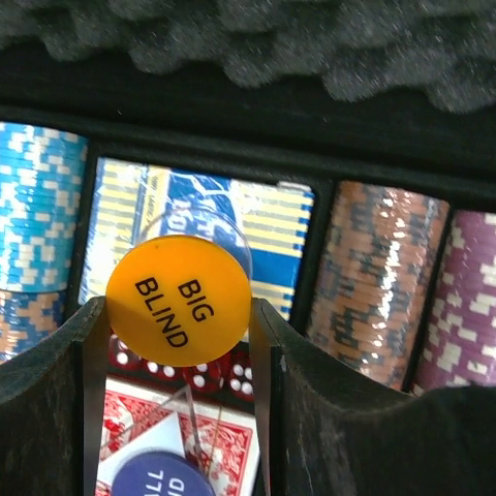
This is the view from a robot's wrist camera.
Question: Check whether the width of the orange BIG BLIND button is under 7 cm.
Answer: Yes

